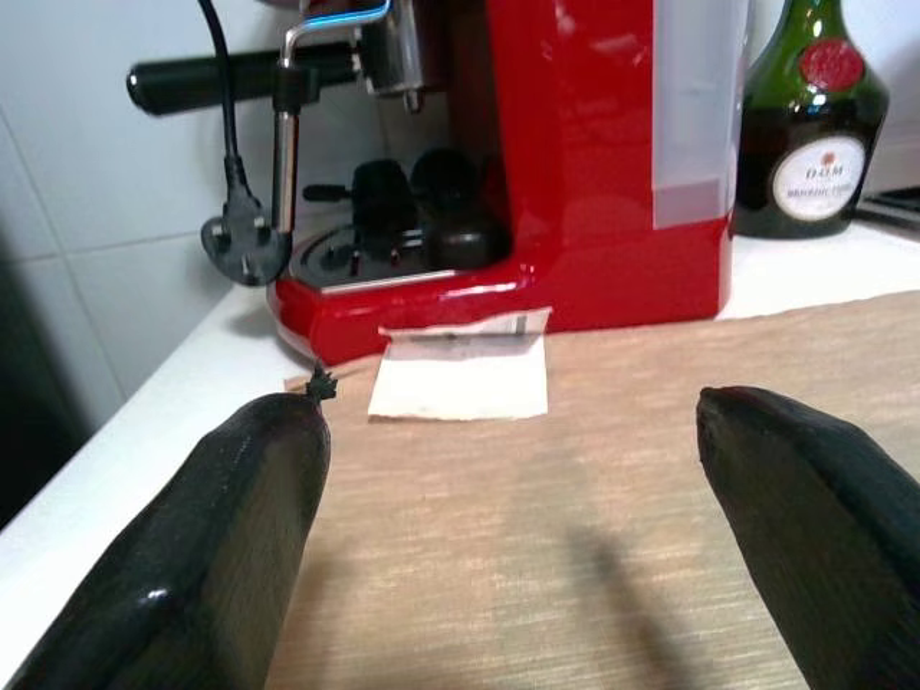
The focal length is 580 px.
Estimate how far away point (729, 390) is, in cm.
9.4
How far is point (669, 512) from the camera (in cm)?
17.9
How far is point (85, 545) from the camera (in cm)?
20.7
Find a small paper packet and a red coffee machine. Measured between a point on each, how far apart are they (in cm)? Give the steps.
Small paper packet: at (462, 383), depth ≈ 26.3 cm
Red coffee machine: at (575, 158), depth ≈ 26.9 cm
Offset across the image ≈ 11.7 cm
Depth offset = 26.9 - 26.3 = 0.6 cm
Distance = √(offset across the image² + depth offset²) = √(11.7² + 0.6²) = 11.7 cm
